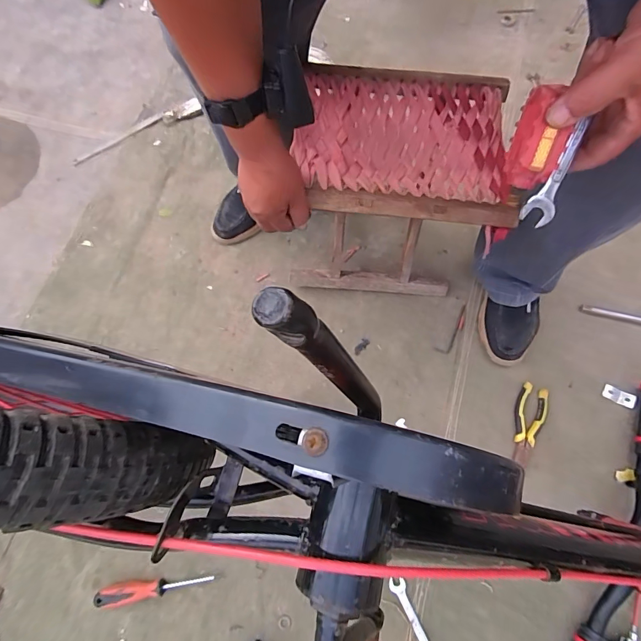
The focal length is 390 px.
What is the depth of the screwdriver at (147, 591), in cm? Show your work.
Opposite edges: (93, 605), (214, 575)
Physical size parallel to the image plane ≈ 20.4 cm
Apparent size = √((214 - 93)² + (605 - 575)²) = 125 px
Distance = focal length × physical size / apparent size = 390 × 20.4 / 125 = 63.6 cm
